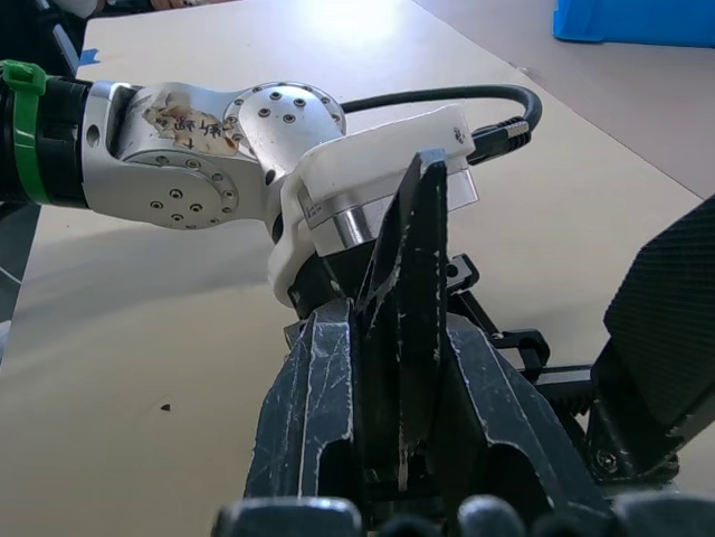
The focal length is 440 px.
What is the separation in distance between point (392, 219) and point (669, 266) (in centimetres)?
5.8

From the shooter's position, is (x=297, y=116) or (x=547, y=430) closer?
(x=547, y=430)

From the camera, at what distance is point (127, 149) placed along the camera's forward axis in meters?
0.179

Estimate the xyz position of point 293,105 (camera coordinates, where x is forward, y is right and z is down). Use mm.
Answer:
(189, -29, -70)

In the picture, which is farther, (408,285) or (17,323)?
(17,323)

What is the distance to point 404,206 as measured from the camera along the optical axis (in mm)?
68

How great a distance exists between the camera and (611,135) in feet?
1.019

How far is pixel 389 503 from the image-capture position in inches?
3.14

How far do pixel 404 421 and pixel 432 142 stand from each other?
0.073 m

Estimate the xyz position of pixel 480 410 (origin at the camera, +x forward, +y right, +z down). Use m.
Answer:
(0.061, 0.017, 0.020)

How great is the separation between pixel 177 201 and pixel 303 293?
0.079 meters

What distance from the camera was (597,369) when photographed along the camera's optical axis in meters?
0.115

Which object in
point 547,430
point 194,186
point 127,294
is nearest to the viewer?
point 547,430

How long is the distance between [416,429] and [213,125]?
0.157m

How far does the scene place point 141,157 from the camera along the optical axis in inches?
6.99

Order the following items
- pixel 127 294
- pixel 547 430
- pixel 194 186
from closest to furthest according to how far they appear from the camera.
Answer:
pixel 547 430 < pixel 194 186 < pixel 127 294

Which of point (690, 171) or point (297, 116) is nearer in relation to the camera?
point (297, 116)

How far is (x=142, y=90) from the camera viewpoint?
0.190 m

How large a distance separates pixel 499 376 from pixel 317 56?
17.72 inches

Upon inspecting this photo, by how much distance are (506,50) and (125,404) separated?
44.3cm

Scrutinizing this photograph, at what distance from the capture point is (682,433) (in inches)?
3.54

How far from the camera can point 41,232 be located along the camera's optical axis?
11.16 inches

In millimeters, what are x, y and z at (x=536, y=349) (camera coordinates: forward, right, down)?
(128, 52, 24)
